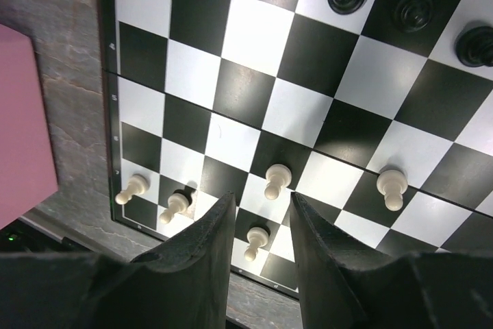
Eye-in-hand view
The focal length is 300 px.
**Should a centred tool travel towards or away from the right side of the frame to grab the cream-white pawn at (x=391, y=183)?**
towards

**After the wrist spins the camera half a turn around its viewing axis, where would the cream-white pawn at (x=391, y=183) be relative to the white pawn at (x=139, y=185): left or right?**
left

